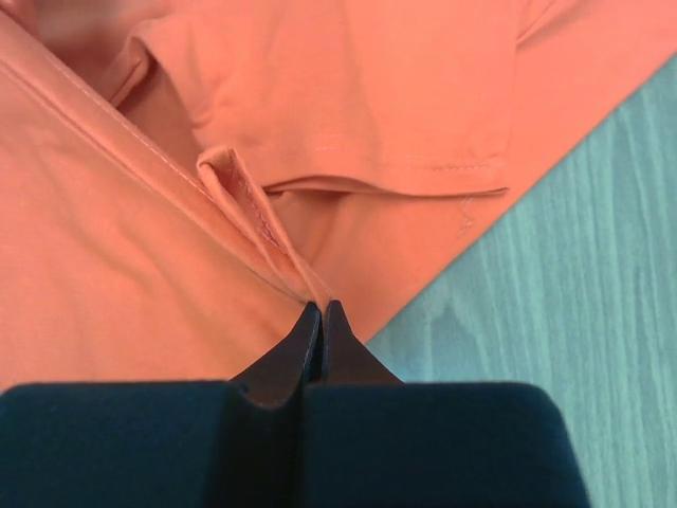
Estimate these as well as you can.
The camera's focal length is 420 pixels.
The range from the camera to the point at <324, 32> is 8 inches.
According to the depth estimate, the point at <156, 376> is 8 inches from the camera.
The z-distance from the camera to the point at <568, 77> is 8 inches.
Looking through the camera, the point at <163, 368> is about 8 inches away.
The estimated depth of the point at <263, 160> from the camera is 7 inches.
